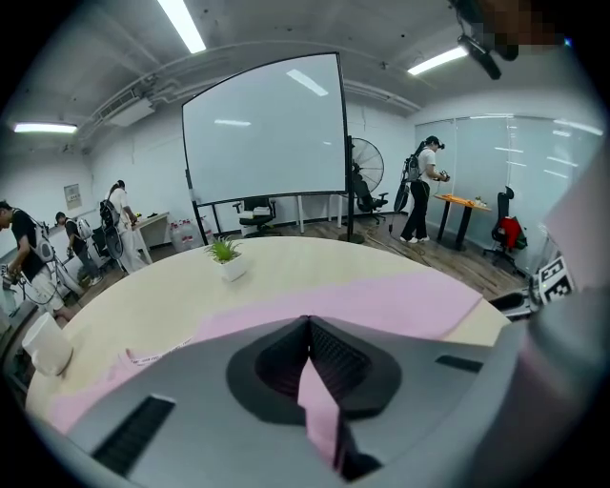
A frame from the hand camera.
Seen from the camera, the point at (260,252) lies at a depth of 38 centimeters.
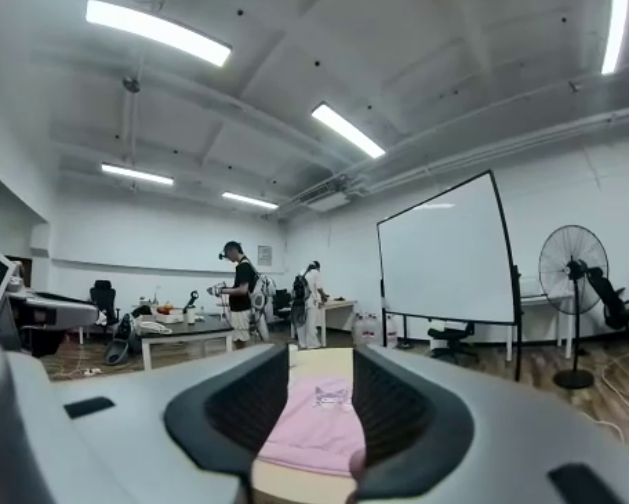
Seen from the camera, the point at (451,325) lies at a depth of 218 centimeters.
